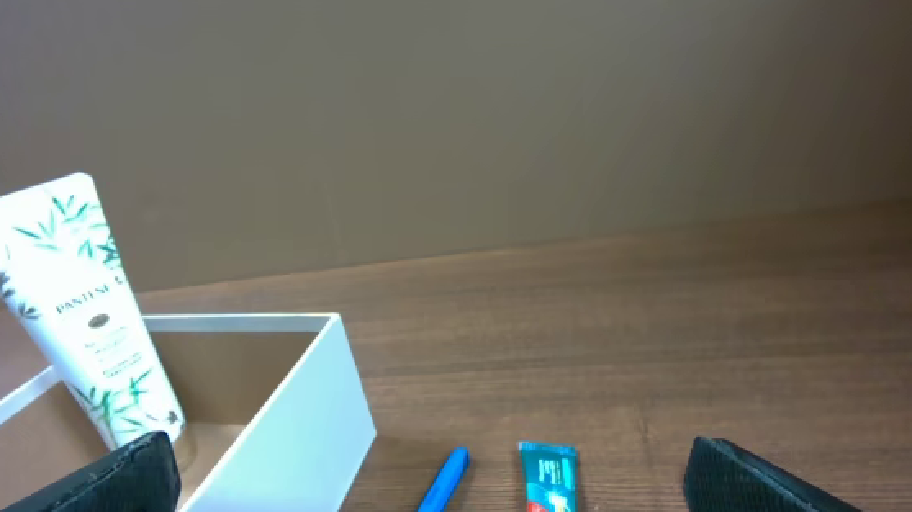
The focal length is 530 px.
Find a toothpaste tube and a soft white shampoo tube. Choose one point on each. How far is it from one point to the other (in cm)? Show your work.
Toothpaste tube: pixel (550, 460), depth ≈ 31.7 cm
Soft white shampoo tube: pixel (33, 234), depth ≈ 29.6 cm
Difference across the image ≈ 32.4 cm
Depth difference = 31.7 − 29.6 = 2.1 cm
Total distance = √(difference across the image² + depth difference²) = √(32.4² + 2.1²) = 32.5 cm
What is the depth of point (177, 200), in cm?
63.9
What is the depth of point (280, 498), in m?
0.262
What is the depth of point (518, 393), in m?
0.392
